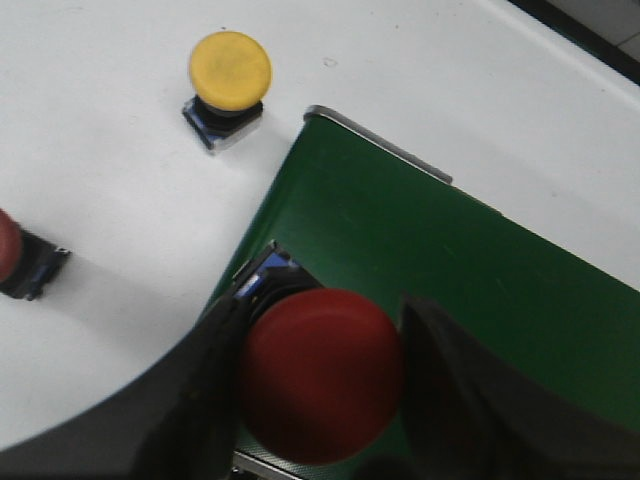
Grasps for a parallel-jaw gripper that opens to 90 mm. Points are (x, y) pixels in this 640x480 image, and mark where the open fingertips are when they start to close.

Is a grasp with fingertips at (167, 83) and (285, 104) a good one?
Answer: Yes

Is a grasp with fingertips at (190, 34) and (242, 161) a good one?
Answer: Yes

